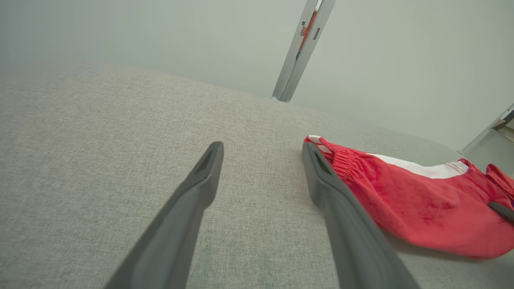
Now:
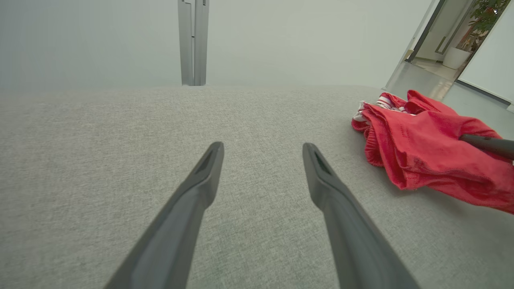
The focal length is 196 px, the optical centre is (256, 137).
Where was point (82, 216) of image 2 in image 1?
[250, 177]
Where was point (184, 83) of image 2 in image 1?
[273, 95]
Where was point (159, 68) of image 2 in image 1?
[260, 78]
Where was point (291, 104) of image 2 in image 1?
[375, 143]
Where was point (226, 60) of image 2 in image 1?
[315, 85]
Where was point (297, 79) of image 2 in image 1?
[372, 118]
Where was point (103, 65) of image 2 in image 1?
[221, 65]
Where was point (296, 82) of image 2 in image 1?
[370, 120]
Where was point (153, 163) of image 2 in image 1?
[284, 158]
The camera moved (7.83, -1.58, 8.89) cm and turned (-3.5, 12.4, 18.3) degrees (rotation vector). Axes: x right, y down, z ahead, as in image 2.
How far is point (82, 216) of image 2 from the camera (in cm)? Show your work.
In image 1: (250, 177)
Lens distortion: too large to triangulate
Depth by eye: about 12.9 cm
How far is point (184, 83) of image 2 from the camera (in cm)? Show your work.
In image 1: (273, 95)
Lens distortion: small
Corrected for the turn = (273, 95) rotated by (3.5, -12.4, -18.3) degrees = (215, 85)
Shift in x = 215 - 184 = 31 px
Pixels from centre = 215 - 256 = -41 px
Depth = (focal length * move right - pixels from centre * move ahead) / shift = (196 * 7.83 - (-41) * 8.89) / 31 = (1534.68 - (-364.49)) / 31 = 1899.17 / 31 = 61.3 cm
